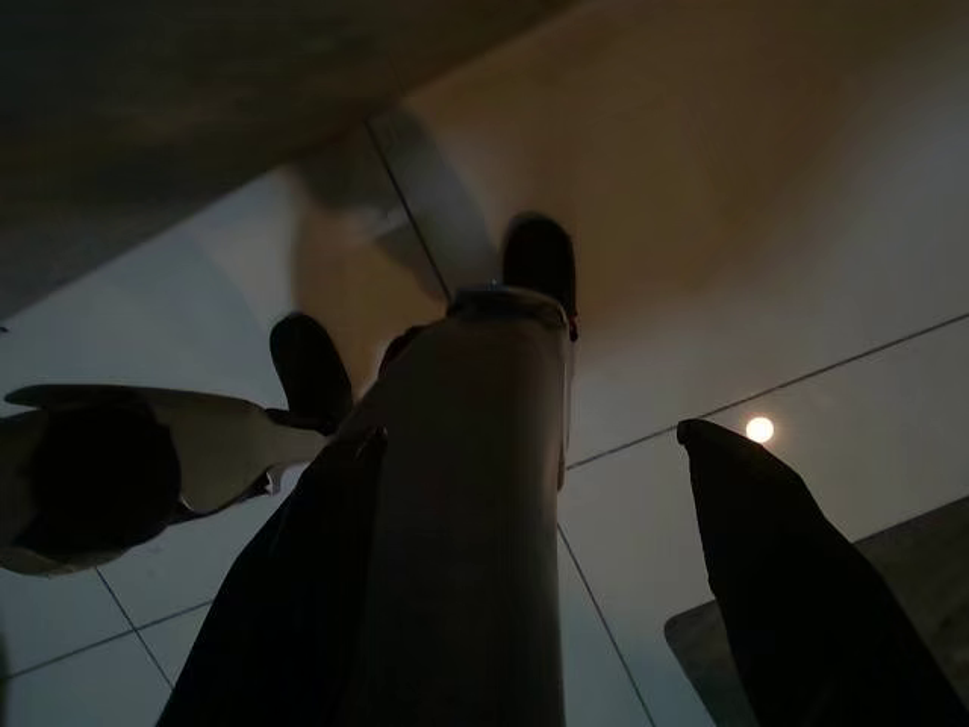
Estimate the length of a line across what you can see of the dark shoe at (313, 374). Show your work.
Physical size ~ 6.8 cm
Edge pixels: (277, 374), (347, 374)
Apparent size = 347 - 277 = 70 px
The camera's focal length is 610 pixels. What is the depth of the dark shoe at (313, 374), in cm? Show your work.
Distance from the camera = focal length * physical size / apparent size = 610 * 6.8 / 70 = 59.3 cm
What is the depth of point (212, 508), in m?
0.40
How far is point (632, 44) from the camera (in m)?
0.52
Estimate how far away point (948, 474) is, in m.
0.59
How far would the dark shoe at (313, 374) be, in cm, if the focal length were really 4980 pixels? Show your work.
Distance from the camera = focal length * physical size / apparent size = 4980 * 6.8 / 70 = 483.8 cm
